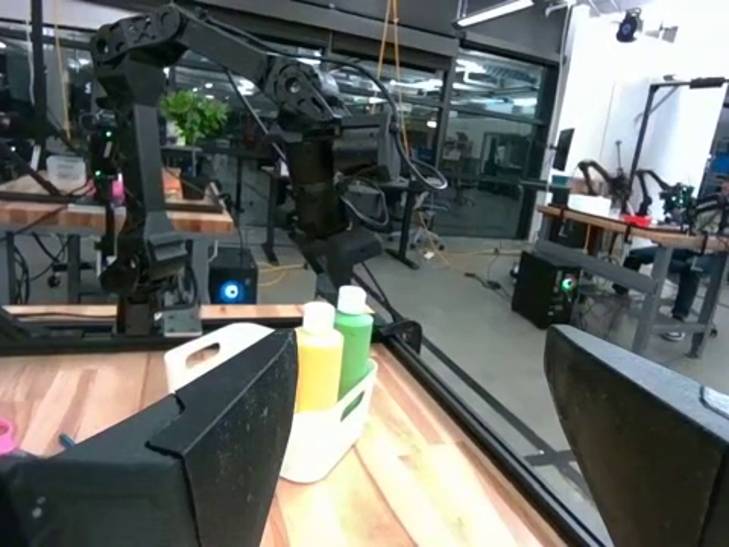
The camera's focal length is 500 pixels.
Measured from the fingertips, the yellow-orange bottle is 336 millimetres away.
